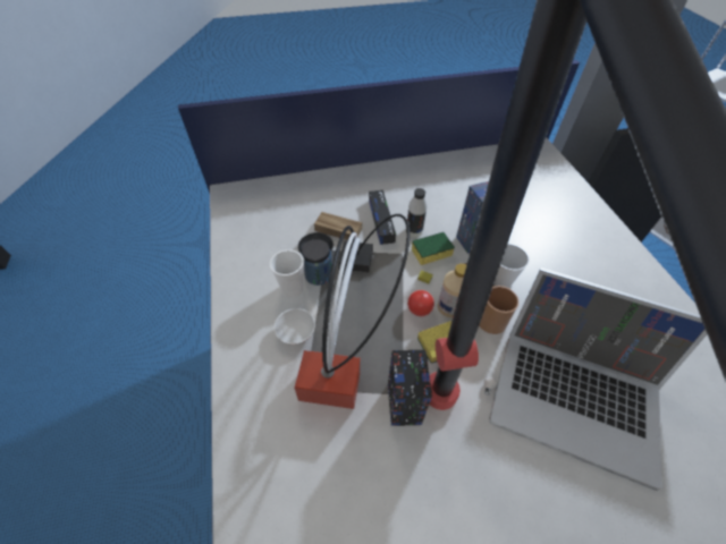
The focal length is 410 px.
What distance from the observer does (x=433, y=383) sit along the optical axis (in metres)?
0.831

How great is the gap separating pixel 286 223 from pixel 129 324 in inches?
50.23

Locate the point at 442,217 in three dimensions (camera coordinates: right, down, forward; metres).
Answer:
(0.236, -0.162, 1.212)

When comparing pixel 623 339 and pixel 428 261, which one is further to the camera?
pixel 428 261

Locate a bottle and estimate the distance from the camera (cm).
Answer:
(416,212), 108.7 cm

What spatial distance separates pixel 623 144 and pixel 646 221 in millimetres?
635

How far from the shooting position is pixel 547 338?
91.0 centimetres

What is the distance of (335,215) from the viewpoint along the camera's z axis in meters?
1.171

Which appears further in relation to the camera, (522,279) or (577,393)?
(522,279)

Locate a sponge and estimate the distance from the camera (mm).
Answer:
(432, 248), 1084 mm

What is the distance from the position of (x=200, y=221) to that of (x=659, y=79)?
8.173ft

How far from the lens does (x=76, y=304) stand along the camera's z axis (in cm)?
206.6

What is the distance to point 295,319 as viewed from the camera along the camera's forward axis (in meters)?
0.978

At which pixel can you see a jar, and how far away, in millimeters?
[317,262], 979 millimeters

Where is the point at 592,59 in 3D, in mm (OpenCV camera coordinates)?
(859, -796, 1537)

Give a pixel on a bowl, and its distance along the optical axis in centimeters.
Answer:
(294, 325), 97.2 centimeters

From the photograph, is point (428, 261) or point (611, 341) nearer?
point (611, 341)

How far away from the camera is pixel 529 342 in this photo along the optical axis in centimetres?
93.5

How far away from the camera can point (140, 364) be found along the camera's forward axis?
1.863m

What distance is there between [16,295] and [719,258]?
2.721m

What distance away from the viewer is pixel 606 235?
117.0 centimetres
